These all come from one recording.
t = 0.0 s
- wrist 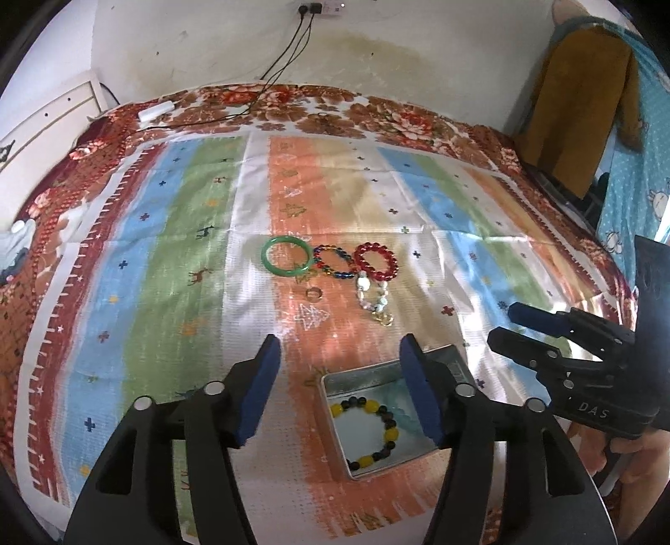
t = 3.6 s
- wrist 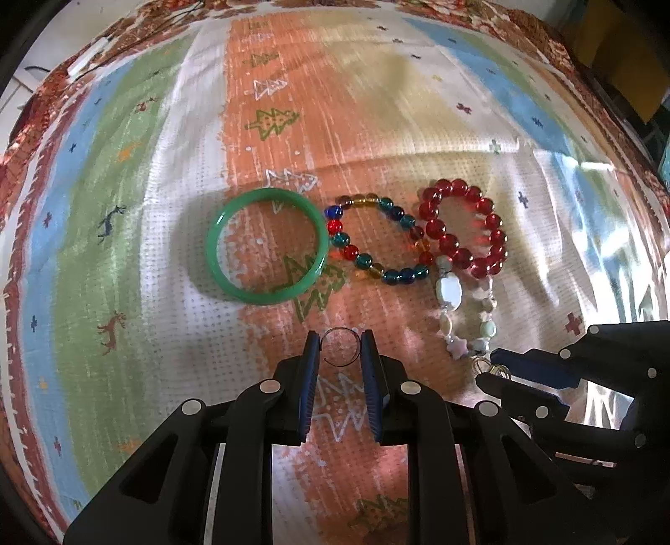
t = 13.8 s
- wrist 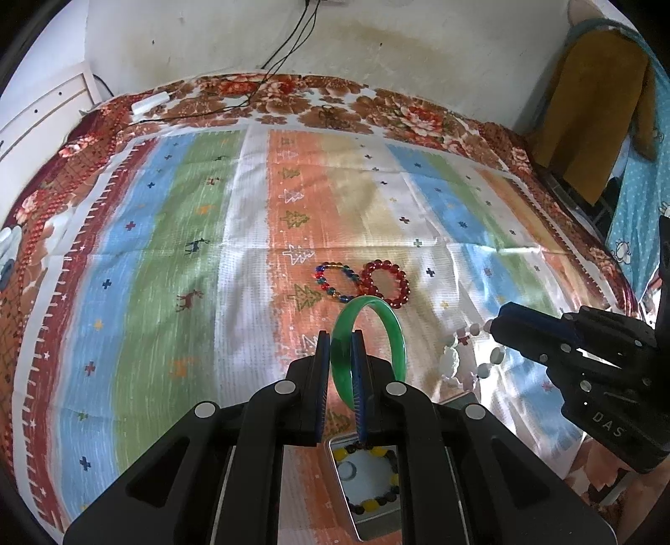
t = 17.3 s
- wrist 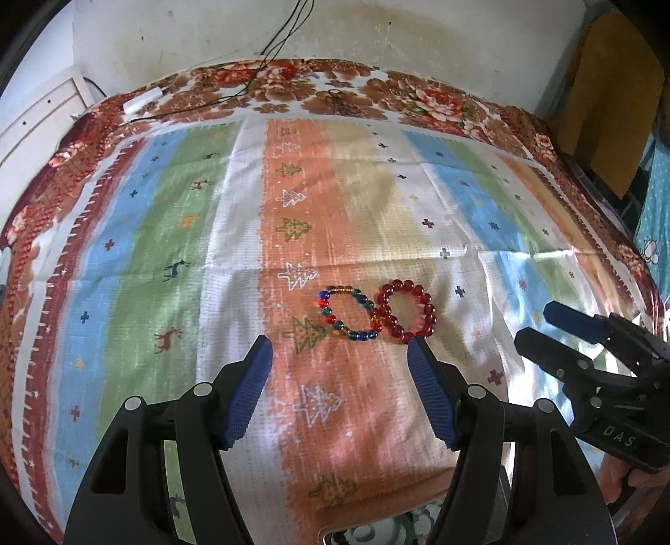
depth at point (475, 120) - 70 centimetres
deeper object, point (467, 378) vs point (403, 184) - point (403, 184)
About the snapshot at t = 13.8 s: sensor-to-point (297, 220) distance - 38 centimetres
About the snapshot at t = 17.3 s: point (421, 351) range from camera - 10 centimetres
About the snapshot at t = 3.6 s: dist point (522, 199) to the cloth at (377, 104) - 15 centimetres
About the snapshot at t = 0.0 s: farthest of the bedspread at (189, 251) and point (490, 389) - the bedspread at (189, 251)
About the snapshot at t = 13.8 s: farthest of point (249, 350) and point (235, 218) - point (235, 218)
